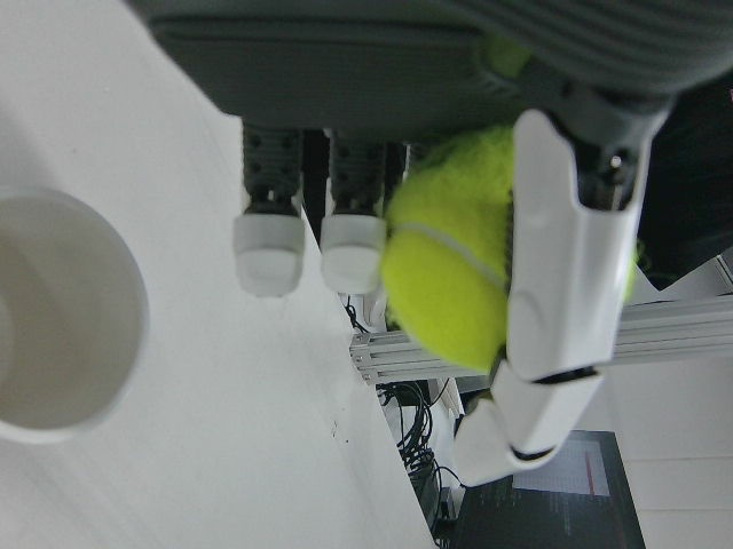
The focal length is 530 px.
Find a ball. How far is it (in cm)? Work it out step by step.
Location: (452, 281)
Opposite edges: (444, 360), (449, 140)
Apparent size = sqrt((449 - 444)**2 + (360 - 140)**2) = 220 px
Actual size ~ 4.7 cm
Distance = focal length * actual size / apparent size = 530 * 4.7 / 220 = 11.3 cm
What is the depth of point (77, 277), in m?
0.251
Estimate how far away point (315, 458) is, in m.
0.564
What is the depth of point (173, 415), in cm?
37.6
